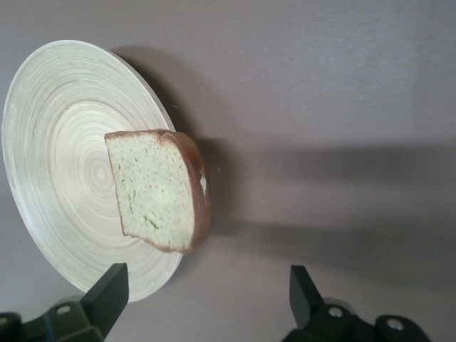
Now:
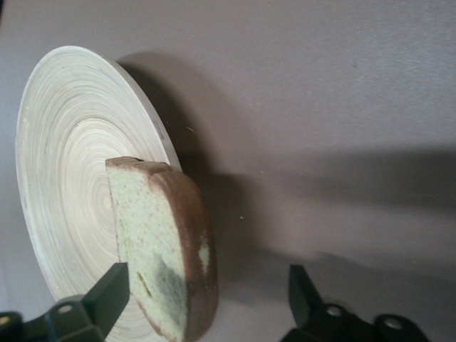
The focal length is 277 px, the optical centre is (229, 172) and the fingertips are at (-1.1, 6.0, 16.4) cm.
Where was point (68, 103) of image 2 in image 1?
[60, 89]
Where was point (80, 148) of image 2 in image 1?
[71, 128]
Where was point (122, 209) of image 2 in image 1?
[127, 169]
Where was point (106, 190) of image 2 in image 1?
[100, 162]
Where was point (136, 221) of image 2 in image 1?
[144, 173]
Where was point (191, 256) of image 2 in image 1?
[196, 183]
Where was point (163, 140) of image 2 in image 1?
[162, 113]
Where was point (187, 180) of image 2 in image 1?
[187, 136]
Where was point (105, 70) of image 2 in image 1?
[105, 60]
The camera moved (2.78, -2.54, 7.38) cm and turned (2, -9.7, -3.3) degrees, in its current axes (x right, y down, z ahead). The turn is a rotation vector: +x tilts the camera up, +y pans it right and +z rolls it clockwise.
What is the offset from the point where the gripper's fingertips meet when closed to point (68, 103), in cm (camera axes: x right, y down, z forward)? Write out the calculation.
Same point in image 1: (60, 89)
Lens distortion: small
Without the rotation = (60, 89) rotated by (-2, 9.7, 3.3) degrees = (124, 98)
Disparity in x = 124 − 68 = 56 px
Pixels from centre = 124 − 229 = -105 px
Depth = (focal length × move right − pixels from centre × move ahead) / disparity = (277 × 2.78 − (-105) × 7.38) / 56 = (770.06 − (-774.9)) / 56 = 1544.96 / 56 = 27.6 cm
Right of the camera ≈ -16.4 cm
Down from the camera ≈ -6.9 cm
Offset = (right, down, depth) − fingertips = (-16.4, -6.9, 27.6) − (-1.1, 6.0, 16.4) = (-15.3, -12.9, 11.2) cm
Between the fingers? no
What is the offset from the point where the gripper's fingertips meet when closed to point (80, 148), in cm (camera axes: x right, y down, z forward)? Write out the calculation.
Same point in image 1: (71, 128)
Lens distortion: small
Without the rotation = (71, 128) rotated by (-2, 9.7, 3.3) degrees = (131, 134)
Disparity in x = 131 − 80 = 51 px
Pixels from centre = 131 − 229 = -98 px
Depth = (focal length × move right − pixels from centre × move ahead) / disparity = (277 × 2.78 − (-98) × 7.38) / 51 = (770.06 − (-723.24)) / 51 = 1493.3 / 51 = 29.3 cm
Right of the camera ≈ -16.0 cm
Down from the camera ≈ -2.5 cm
Offset = (right, down, depth) − fingertips = (-16.0, -2.5, 29.3) − (-1.1, 6.0, 16.4) = (-14.9, -8.5, 12.9) cm
Between the fingers? no
